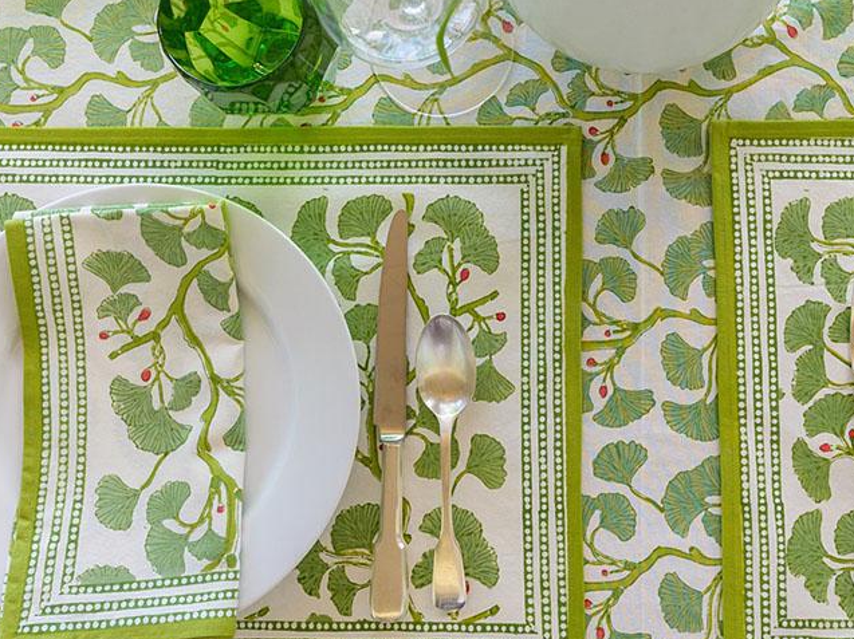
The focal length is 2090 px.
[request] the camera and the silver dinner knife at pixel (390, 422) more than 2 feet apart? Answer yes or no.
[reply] yes
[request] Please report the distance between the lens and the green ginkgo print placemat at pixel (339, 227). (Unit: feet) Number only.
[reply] 4.3
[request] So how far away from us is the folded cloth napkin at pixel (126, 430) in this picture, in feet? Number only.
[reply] 4.1
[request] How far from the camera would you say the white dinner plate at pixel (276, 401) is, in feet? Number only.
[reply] 4.1
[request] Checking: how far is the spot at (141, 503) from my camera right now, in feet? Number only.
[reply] 4.0
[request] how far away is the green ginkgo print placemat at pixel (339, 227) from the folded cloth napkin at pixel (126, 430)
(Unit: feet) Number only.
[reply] 0.6
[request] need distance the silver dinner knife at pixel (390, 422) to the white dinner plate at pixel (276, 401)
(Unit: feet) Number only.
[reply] 0.2
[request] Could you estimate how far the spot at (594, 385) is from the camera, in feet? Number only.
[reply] 4.2
